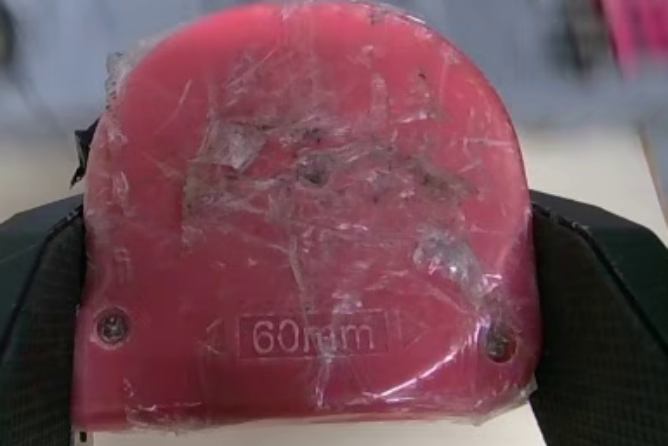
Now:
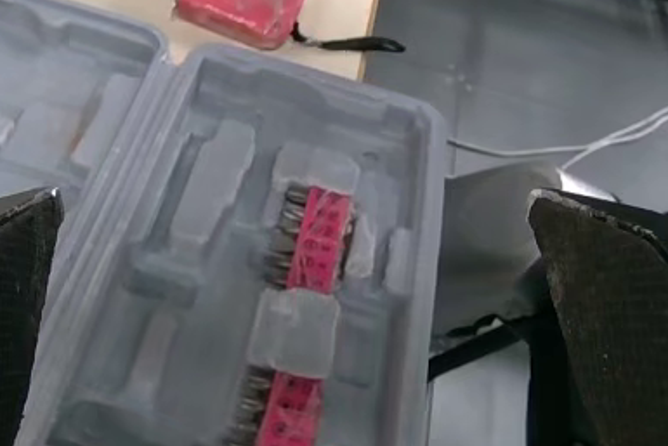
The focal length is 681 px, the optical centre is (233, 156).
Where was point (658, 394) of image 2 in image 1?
on the gripper
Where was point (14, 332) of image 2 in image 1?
on the gripper
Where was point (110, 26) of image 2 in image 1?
out of view
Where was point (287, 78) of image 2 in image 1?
out of view
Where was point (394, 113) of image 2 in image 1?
out of view
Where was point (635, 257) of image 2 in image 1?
on the gripper
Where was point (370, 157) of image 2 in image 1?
out of view
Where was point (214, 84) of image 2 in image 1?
out of view
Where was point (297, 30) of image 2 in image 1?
out of view
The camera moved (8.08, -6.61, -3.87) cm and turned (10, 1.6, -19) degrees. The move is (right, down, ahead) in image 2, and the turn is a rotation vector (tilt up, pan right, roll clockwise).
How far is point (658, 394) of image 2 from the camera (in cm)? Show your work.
Same point in image 1: it moves with the camera, so can't triangulate
Estimated depth ≈ 7.2 cm
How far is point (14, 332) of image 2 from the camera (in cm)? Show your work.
Same point in image 1: it moves with the camera, so can't triangulate
Estimated depth ≈ 8.2 cm
